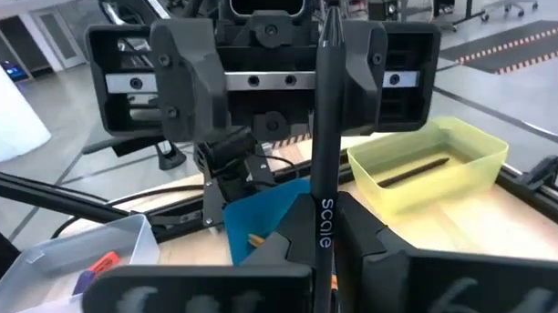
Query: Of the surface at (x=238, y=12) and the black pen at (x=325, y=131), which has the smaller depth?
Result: The black pen at (x=325, y=131)
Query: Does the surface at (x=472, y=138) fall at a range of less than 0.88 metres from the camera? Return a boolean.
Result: True
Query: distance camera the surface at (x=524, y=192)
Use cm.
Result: 37.2 centimetres
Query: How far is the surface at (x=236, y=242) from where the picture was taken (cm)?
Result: 39.4 centimetres
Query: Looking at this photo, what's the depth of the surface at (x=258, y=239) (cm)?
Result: 41.3 centimetres
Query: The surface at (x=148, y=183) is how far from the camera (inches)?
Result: 85.7 inches
